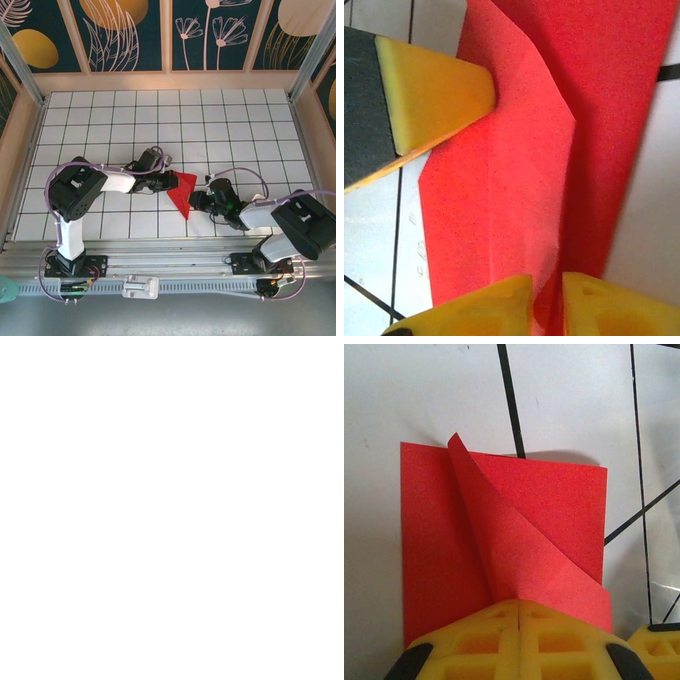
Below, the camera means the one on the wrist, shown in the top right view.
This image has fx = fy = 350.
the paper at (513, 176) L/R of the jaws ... left
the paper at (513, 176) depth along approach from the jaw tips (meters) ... 0.03
